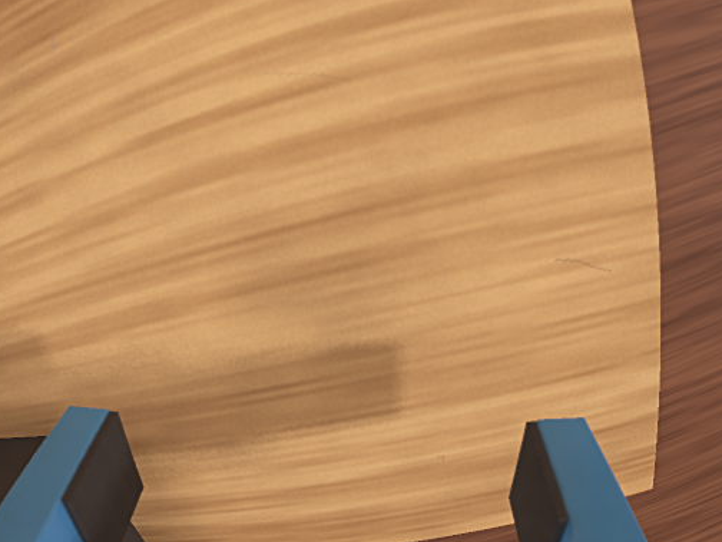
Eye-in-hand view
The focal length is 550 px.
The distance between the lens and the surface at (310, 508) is 15.0 centimeters.
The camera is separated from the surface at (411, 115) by 10.4 centimeters.
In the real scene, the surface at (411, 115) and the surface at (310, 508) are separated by 11.2 centimeters, point to point.
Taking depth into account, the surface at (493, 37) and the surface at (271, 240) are 6.1 centimeters apart.
